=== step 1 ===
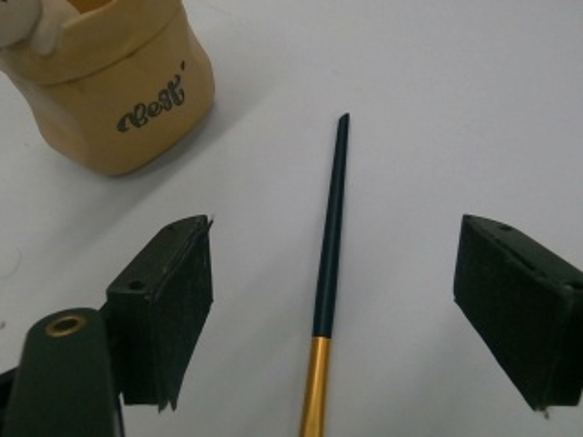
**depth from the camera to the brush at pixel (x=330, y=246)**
About 6.6 inches

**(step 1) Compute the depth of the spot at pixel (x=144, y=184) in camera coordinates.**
About 7.6 inches

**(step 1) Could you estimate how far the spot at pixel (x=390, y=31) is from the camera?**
About 8.8 inches

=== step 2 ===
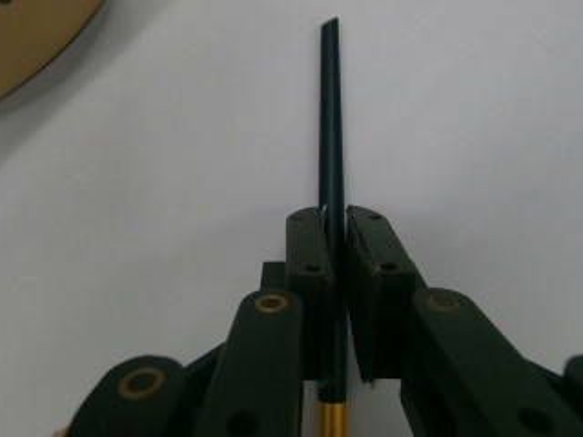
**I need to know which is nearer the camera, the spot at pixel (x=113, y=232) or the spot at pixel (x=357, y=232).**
The spot at pixel (x=357, y=232)

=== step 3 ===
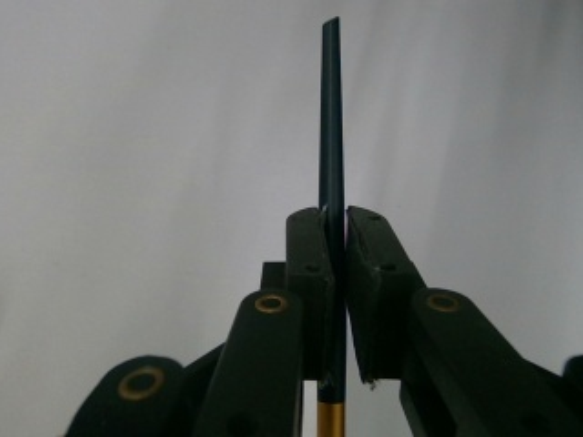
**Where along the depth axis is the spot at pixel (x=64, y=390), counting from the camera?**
About 7.8 inches

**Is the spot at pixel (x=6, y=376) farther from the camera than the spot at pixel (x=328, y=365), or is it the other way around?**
The spot at pixel (x=6, y=376)

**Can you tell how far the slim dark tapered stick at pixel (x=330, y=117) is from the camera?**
About 3.7 inches

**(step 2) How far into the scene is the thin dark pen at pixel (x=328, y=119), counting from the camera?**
About 4.5 inches

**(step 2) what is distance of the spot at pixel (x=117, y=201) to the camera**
About 4.6 inches

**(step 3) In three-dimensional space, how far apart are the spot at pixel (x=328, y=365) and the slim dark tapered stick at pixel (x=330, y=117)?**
About 2.2 inches

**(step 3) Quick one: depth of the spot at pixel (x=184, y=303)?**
About 8.1 inches

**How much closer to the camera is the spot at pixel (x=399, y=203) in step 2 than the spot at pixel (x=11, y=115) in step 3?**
5.1 inches

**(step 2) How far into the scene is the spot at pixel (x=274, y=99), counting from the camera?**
About 4.7 inches

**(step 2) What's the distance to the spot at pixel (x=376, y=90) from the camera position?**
About 4.6 inches

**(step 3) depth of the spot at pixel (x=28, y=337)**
About 8.1 inches

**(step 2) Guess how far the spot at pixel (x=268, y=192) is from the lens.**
About 4.5 inches

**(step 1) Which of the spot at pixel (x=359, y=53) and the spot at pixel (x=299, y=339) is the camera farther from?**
The spot at pixel (x=359, y=53)

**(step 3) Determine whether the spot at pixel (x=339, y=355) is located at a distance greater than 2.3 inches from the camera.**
Yes

